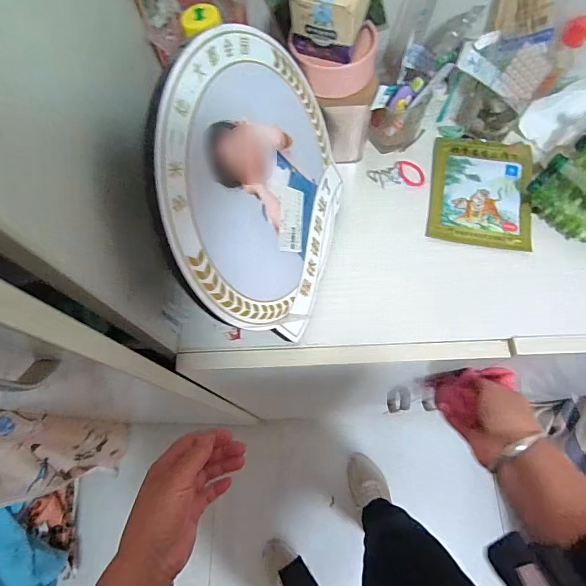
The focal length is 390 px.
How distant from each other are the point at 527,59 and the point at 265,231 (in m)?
0.344

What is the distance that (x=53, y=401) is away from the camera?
865 mm

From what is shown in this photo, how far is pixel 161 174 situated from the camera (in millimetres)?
247

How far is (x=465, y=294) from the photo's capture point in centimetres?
43.2

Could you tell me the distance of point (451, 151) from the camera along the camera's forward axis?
1.585 ft

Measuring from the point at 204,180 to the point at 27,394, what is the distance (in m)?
0.743

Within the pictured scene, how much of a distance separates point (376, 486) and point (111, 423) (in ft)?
2.403

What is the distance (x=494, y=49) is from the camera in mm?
408

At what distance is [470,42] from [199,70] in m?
0.302

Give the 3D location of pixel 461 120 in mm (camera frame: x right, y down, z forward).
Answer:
(213, -218, 497)

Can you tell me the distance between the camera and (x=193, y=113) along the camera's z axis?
265 millimetres

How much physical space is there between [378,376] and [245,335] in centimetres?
82.6

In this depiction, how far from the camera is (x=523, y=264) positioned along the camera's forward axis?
16.87 inches

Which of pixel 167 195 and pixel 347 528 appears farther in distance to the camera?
pixel 347 528

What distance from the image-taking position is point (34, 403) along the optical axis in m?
0.810

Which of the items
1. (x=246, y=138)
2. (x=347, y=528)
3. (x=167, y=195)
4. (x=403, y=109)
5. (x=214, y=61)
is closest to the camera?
(x=167, y=195)

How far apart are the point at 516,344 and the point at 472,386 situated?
80mm

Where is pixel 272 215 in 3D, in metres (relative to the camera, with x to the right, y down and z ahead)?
(-0.018, -0.069, 0.351)

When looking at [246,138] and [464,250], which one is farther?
[464,250]

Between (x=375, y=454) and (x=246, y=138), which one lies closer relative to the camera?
(x=246, y=138)

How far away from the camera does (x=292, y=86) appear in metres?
0.361

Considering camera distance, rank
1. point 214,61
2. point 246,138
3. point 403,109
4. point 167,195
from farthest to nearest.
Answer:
point 403,109 > point 246,138 > point 214,61 > point 167,195

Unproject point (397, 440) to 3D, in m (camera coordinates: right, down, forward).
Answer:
(0.306, 0.430, 1.154)
